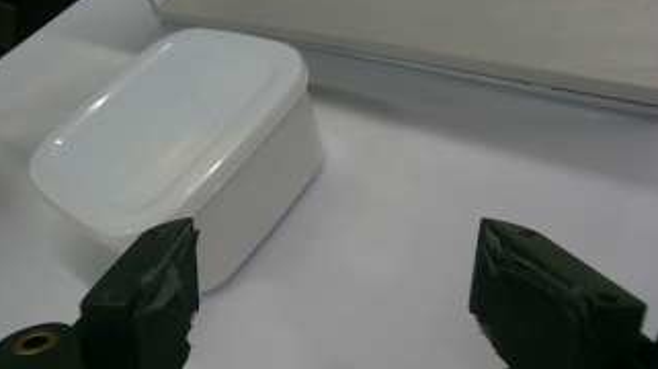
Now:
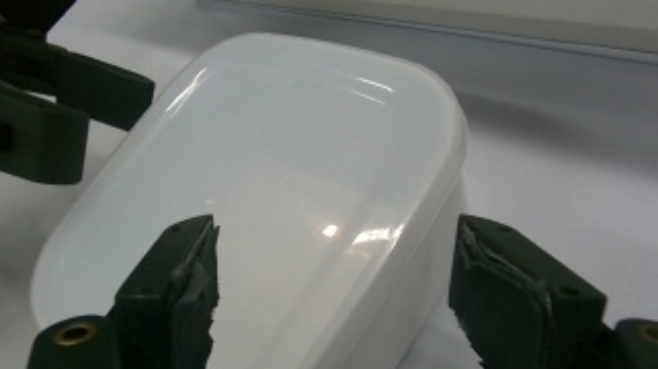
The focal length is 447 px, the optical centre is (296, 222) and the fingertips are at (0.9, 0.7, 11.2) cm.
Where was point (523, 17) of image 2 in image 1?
[359, 39]
